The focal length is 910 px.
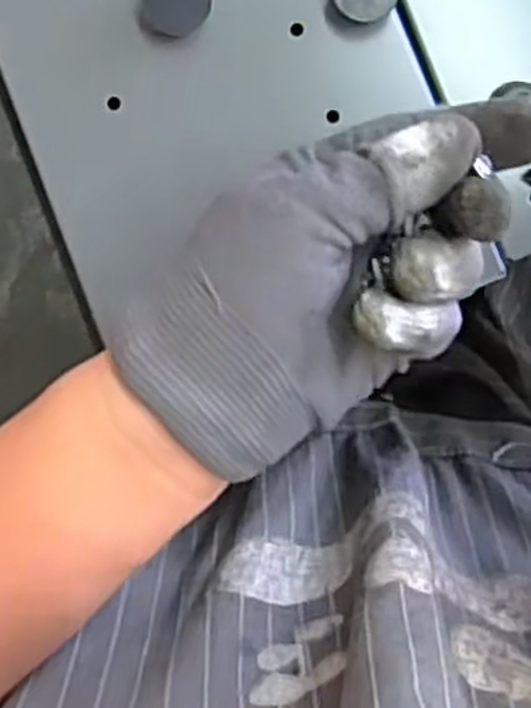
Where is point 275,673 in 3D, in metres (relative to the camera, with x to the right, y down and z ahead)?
(0.004, 0.096, 0.304)

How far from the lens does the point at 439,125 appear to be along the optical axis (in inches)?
9.80

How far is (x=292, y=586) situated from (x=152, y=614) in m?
0.049

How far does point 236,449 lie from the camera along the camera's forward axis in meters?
0.264

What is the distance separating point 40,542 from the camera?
27.9cm

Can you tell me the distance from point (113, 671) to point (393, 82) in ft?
0.727

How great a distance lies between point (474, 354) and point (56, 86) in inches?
11.66

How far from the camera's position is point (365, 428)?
456 millimetres

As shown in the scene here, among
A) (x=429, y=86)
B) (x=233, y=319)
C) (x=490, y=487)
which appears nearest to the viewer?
(x=233, y=319)

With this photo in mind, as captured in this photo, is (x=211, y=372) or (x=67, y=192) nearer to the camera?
(x=211, y=372)

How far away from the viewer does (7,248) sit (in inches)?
14.17

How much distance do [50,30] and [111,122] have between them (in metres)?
0.043

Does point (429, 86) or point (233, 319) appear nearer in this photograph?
point (233, 319)

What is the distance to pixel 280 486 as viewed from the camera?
39.9cm

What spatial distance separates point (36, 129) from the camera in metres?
0.342

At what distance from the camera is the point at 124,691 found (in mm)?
298

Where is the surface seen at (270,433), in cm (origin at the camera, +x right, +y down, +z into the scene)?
(0.2, 2.2, 26.7)

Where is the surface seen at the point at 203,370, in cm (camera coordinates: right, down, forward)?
(-1.6, 0.4, 25.2)

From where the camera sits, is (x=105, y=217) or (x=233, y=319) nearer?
(x=233, y=319)

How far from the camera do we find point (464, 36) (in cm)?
33.6

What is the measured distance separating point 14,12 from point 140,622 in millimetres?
224

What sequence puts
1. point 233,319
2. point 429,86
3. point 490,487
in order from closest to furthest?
point 233,319
point 429,86
point 490,487

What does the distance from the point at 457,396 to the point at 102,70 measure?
0.265 metres
